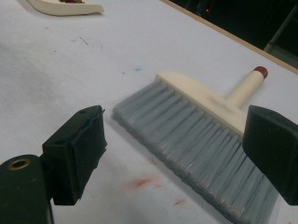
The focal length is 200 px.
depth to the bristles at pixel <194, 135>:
17.8 cm
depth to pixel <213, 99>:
20.7 cm
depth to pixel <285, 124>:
7.4 cm
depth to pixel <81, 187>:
7.4 cm
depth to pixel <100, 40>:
28.8 cm
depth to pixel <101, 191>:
14.2 cm
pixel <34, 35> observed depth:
25.6 cm
